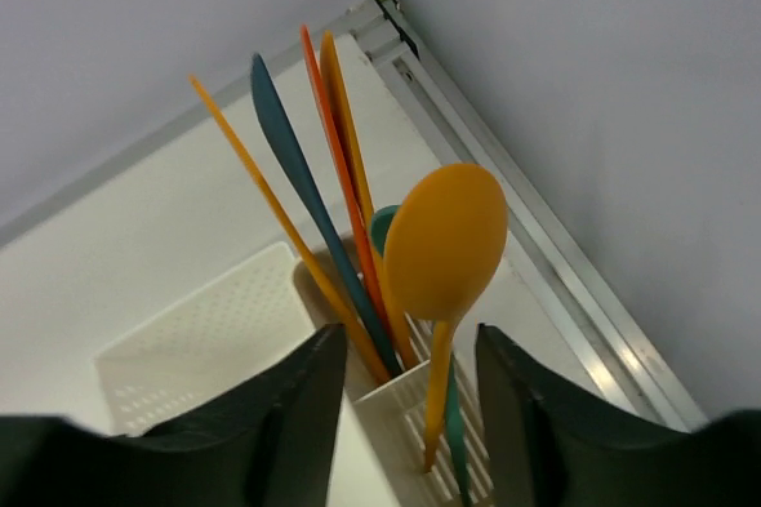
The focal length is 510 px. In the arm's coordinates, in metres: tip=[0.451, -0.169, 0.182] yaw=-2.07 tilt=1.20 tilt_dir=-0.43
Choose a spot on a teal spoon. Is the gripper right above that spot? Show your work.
Teal spoon: at (454, 441)
Where the gripper would land: (426, 354)
Gap right in the image ≈ 0.006 m
Gap up in the image ≈ -0.029 m
Image right, in the arm's axes = (cos(yaw), sin(yaw)) = (cos(-2.07), sin(-2.07)) = (-0.479, -0.878)
Image up, in the arm's axes = (-sin(yaw), cos(yaw)) = (0.878, -0.479)
Move = gap right * image right + gap up * image up = 0.006 * (-0.479, -0.878) + (-0.029) * (0.878, -0.479) = (-0.028, 0.009) m
Target = tip + move = (0.451, -0.169) + (-0.028, 0.009) = (0.423, -0.160) m
Length of the move = sqrt((-0.028)^2 + 0.009^2) = 0.029 m
Lined up (within 0.02 m)? 0.029 >= 0.02, so no
